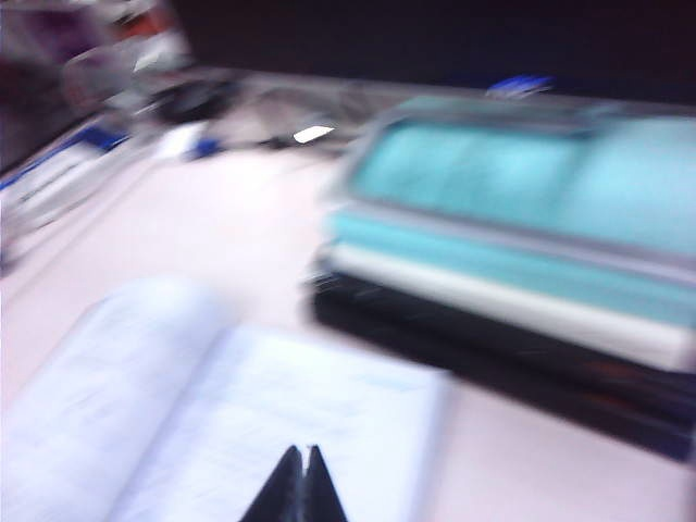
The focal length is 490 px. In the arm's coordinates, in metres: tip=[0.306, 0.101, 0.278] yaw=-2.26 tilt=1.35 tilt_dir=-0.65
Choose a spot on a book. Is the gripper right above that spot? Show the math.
Book: at (273, 424)
Where the gripper would land: below the picture
Gap right in the picture ~ -0.095 m
Gap up in the picture ~ 0.131 m
Picture right, in the arm's axes = (cos(yaw), sin(yaw)) = (cos(-2.26), sin(-2.26)) = (-0.636, -0.772)
Picture up, in the arm's axes = (-sin(yaw), cos(yaw)) = (0.772, -0.636)
Move = gap right * picture right + gap up * picture up = -0.095 * (-0.636, -0.772) + 0.131 * (0.772, -0.636) = (0.162, -0.010) m
Goal = tip + move = (0.306, 0.101) + (0.162, -0.010) = (0.468, 0.091) m
Length of the move = sqrt(0.162**2 + (-0.010)**2) = 0.162 m
Lined up (within 0.02 m)? 0.162 >= 0.02, so no
